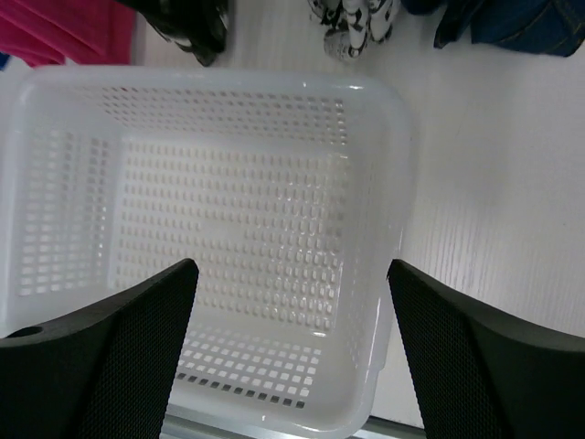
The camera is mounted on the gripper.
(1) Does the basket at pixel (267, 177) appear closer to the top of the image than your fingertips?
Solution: Yes.
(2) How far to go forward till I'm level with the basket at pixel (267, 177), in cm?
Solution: 19.0 centimeters.
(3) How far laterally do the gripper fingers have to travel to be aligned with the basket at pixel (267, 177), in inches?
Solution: Left by 1.2 inches.
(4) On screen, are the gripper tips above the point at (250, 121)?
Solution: No.
